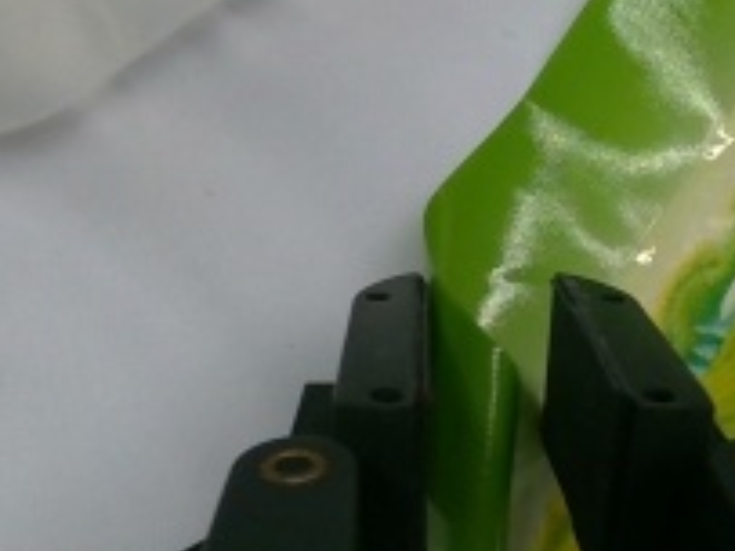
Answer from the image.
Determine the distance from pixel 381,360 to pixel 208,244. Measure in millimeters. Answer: roughly 50 millimeters
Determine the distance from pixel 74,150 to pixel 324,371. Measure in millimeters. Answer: roughly 54 millimeters
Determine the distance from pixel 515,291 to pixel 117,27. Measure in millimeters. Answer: roughly 73 millimeters
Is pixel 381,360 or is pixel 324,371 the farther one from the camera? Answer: pixel 324,371
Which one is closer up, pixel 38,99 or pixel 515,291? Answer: pixel 515,291
